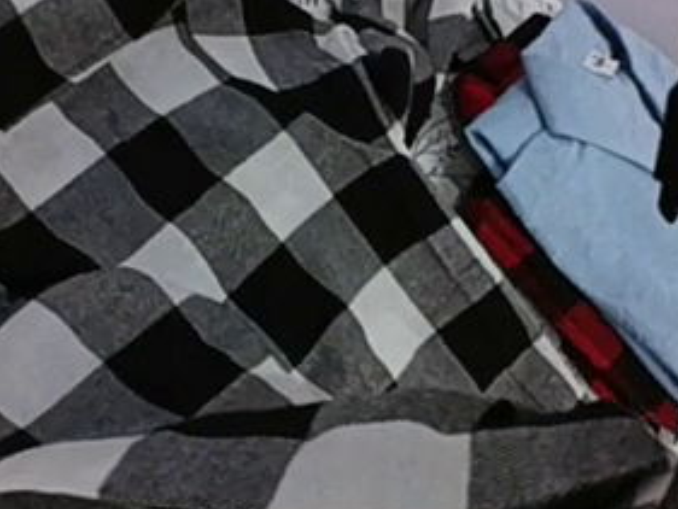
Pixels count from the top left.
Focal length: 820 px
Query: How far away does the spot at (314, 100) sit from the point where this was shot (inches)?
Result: Looks like 14.9 inches.
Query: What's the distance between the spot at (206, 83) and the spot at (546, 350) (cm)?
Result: Best guess: 21.2 centimetres.
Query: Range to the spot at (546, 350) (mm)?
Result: About 405 millimetres.
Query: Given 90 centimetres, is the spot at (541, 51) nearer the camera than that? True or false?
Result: True.
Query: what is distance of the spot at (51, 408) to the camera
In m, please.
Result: Close to 0.264 metres.
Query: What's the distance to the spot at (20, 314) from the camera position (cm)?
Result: Looks like 27.3 centimetres.
